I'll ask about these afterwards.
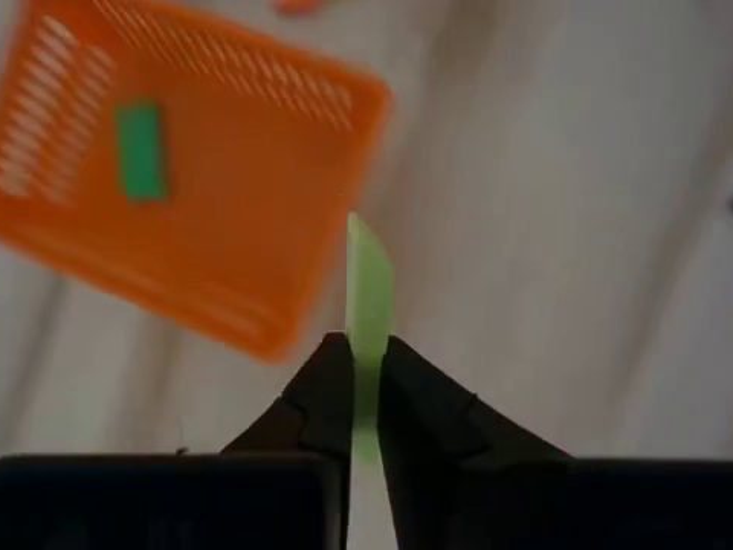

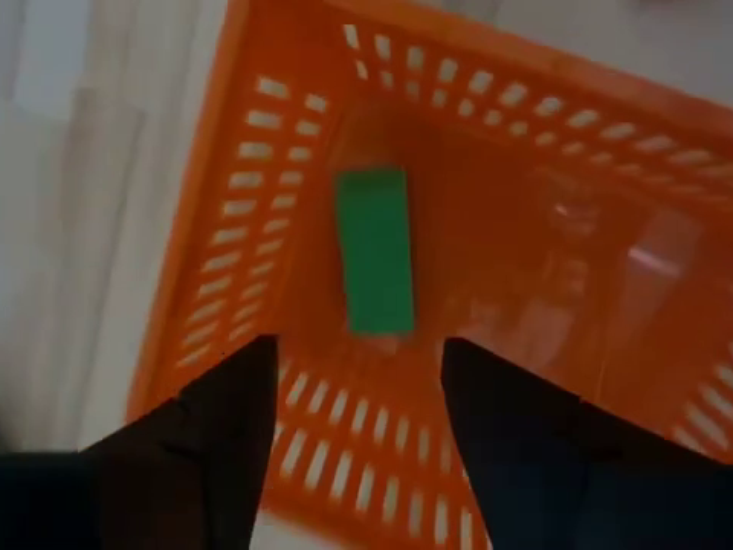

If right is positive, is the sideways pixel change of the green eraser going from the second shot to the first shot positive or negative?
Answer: negative
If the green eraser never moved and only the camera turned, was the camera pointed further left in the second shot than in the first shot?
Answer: yes
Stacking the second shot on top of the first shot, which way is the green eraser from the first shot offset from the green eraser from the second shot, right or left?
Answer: left
